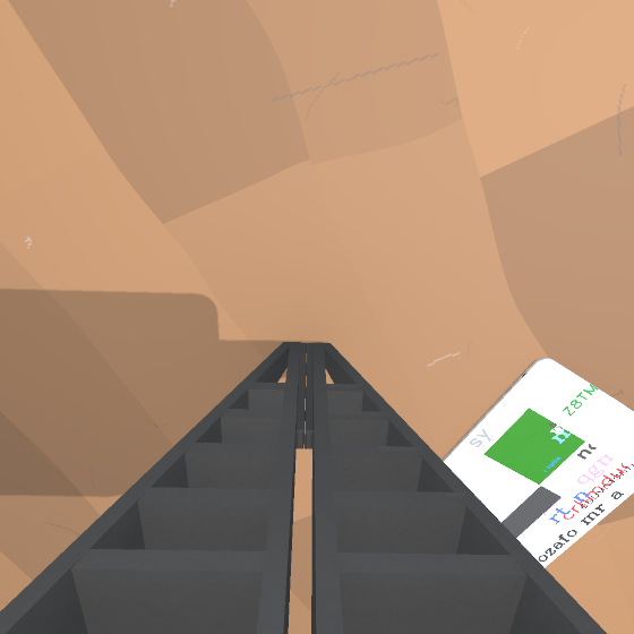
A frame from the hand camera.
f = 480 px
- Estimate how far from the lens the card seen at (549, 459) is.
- The photo places the card seen at (549, 459) at a depth of 133 millimeters.
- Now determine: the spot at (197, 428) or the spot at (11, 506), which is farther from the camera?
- Checking the spot at (197, 428) against the spot at (11, 506), the farther from the camera turns out to be the spot at (11, 506).
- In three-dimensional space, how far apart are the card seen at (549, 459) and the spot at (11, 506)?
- A string stretched from the card seen at (549, 459) to the spot at (11, 506) would measure 155 millimeters.
